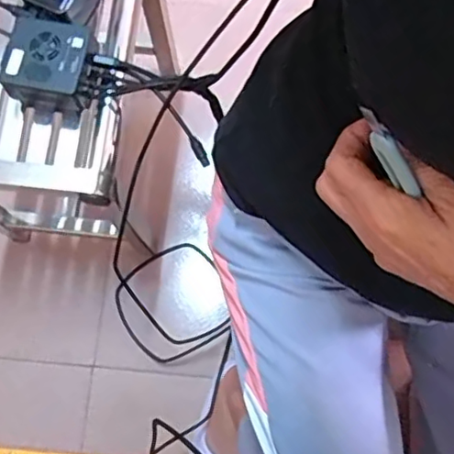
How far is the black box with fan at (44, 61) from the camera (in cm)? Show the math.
Opposite edges: (42, 17), (42, 109)
Physical size ~ 9.2 cm
Size in pixels = 109 - 17 = 92 px
Focal length ~ 590 px
Depth = focal length * physical size / size in pixels = 590 * 9.2 / 92 = 59.0 cm
